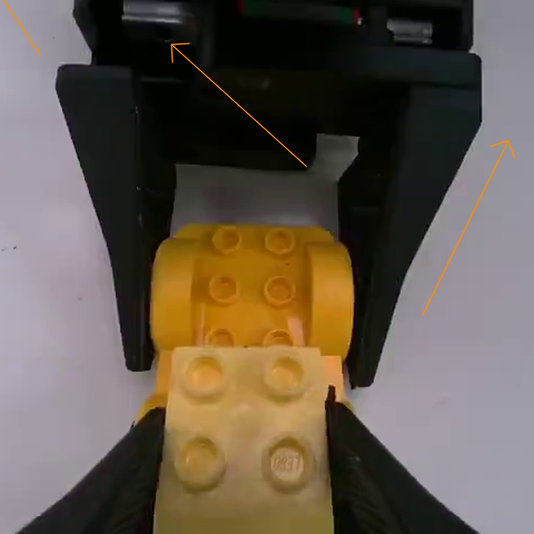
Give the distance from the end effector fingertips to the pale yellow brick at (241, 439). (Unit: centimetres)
1.1 centimetres.

